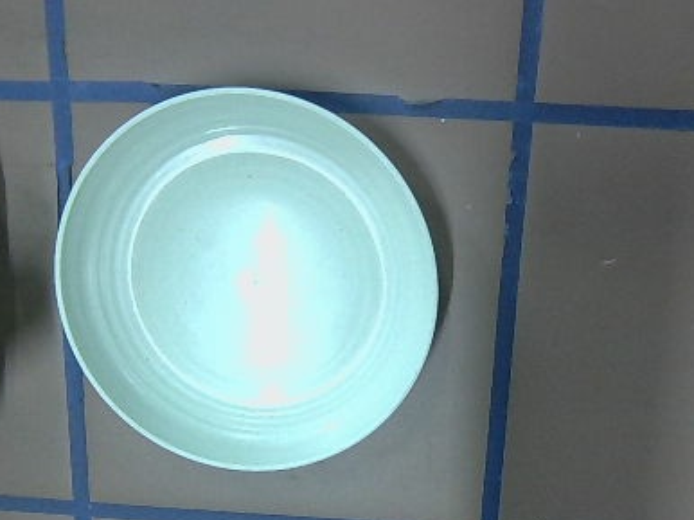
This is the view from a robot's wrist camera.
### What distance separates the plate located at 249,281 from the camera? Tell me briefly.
The z-distance from the camera to the plate located at 249,281 is 44.5 centimeters.

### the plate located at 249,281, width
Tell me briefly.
Width-wise, the plate located at 249,281 comes in at 19.7 centimeters.

